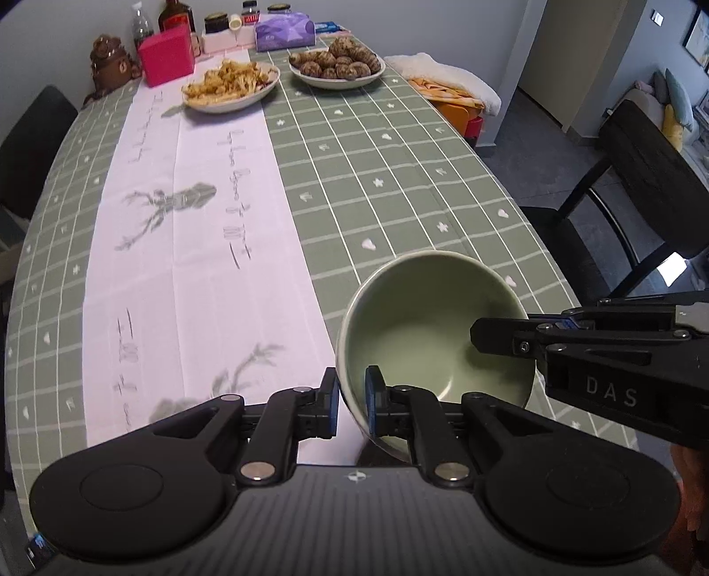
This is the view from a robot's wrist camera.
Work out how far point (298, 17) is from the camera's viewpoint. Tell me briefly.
Estimated at 59.9 centimeters.
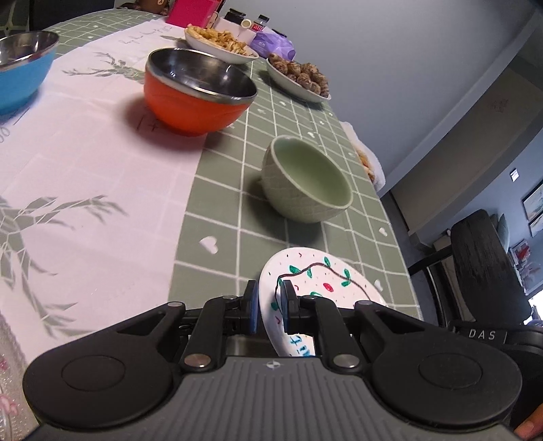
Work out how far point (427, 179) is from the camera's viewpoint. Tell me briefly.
Estimated at 220.3 centimeters.
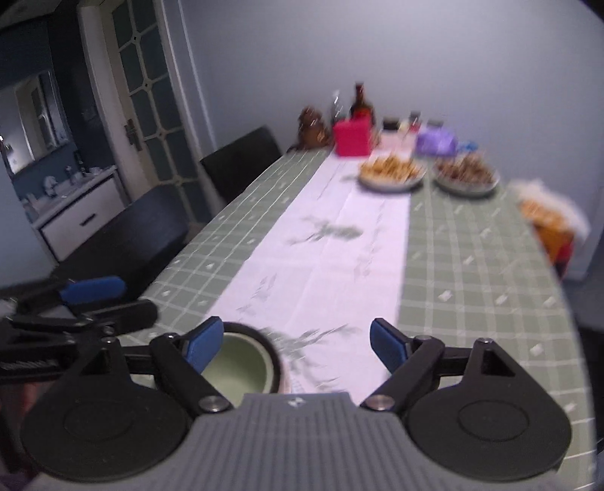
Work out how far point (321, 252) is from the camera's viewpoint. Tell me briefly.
Estimated at 54.0 centimeters.
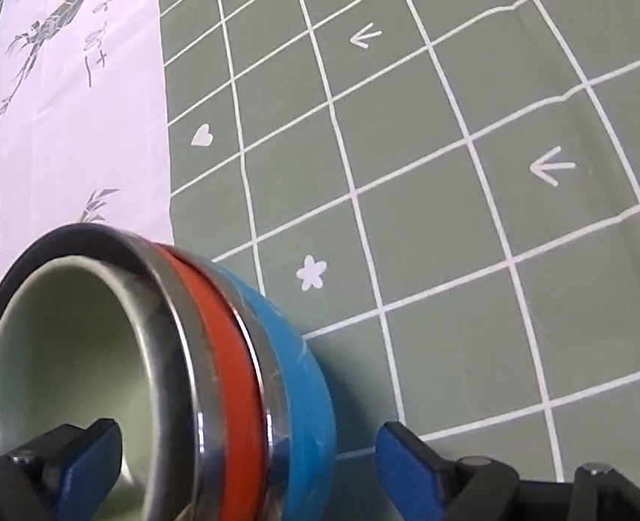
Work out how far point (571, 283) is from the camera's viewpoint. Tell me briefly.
Estimated at 16.2 centimeters.
